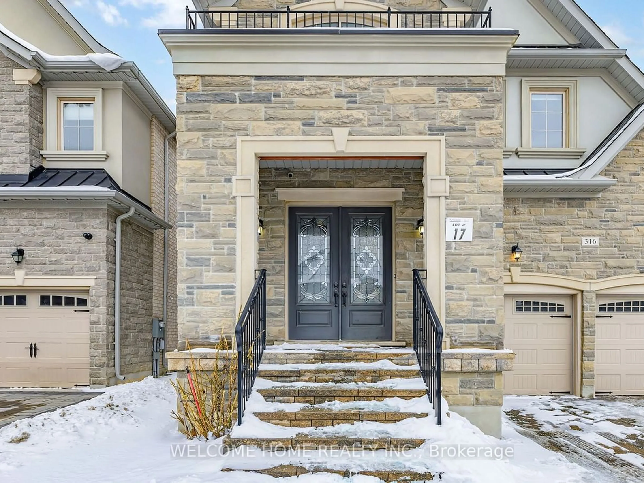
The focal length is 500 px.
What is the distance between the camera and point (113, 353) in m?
8.92

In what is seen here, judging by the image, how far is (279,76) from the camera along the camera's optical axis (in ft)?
19.4

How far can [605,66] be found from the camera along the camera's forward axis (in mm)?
8897

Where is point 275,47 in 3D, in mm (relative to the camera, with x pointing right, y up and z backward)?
(-536, 2250, -5870)

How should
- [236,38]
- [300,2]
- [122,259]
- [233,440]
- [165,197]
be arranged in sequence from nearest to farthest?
[233,440]
[236,38]
[300,2]
[122,259]
[165,197]

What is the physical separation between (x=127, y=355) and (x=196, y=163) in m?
5.13

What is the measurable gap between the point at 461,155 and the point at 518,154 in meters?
3.59

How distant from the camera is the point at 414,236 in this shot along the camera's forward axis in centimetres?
755

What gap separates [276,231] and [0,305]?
531cm

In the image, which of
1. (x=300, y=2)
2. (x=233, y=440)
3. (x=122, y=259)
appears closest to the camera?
(x=233, y=440)

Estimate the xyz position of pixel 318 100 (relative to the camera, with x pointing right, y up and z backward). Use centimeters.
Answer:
(-3, 165, -592)

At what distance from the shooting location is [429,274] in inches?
228

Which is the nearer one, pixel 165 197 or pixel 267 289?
pixel 267 289

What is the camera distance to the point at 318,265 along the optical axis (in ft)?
25.4

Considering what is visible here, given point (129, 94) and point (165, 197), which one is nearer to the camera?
point (129, 94)

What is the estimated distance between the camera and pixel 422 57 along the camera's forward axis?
19.2 ft

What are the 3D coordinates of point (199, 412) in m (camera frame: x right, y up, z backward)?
(-1.22, -1.70, -5.08)

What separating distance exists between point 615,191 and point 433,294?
4.80 m

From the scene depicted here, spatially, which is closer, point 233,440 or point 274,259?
point 233,440

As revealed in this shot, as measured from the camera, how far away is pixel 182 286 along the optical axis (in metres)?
5.81

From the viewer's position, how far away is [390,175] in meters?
7.65

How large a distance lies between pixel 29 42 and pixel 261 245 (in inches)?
268

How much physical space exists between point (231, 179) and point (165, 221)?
5768 millimetres
